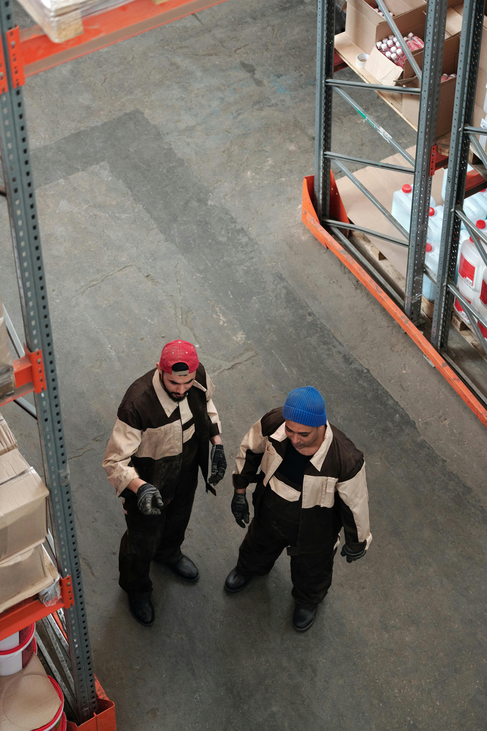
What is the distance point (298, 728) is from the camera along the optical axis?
15.4ft

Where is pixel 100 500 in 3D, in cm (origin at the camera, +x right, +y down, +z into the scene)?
(-109, 103, 570)

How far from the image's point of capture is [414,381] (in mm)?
6461

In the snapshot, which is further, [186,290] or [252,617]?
[186,290]

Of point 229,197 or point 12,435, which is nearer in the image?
point 12,435

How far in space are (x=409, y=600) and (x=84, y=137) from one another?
609cm

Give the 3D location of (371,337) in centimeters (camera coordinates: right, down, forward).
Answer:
(115, -25, 677)

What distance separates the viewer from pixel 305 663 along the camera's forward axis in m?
4.94

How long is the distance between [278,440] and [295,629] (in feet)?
5.23

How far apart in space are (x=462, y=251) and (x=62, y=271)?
371 centimetres

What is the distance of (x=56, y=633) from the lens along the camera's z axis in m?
4.42

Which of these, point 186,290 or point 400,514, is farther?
point 186,290

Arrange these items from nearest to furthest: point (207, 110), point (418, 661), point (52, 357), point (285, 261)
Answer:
1. point (52, 357)
2. point (418, 661)
3. point (285, 261)
4. point (207, 110)

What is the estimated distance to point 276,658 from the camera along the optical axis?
4.96m

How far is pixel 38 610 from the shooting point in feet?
11.4

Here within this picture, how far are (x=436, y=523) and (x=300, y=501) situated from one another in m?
1.74

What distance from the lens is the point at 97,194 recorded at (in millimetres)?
7914

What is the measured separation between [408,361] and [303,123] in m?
3.43

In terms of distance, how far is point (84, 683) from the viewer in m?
4.20

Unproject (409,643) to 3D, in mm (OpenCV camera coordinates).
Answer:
(1108, 1858, 5020)

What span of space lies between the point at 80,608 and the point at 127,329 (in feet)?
11.2

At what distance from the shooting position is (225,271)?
727 cm

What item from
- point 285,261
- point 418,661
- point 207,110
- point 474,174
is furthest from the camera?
point 207,110
